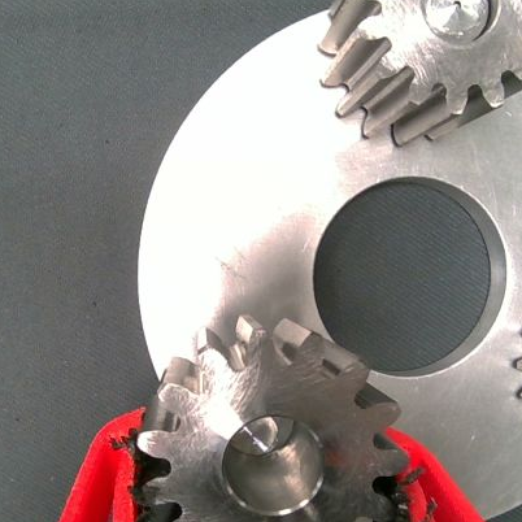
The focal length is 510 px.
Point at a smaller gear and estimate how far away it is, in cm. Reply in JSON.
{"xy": [296, 482], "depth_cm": 8.0}
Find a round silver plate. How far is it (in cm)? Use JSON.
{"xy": [261, 166], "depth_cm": 12.5}
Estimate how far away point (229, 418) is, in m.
0.07
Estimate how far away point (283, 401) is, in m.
0.07
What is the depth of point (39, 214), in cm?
13.1
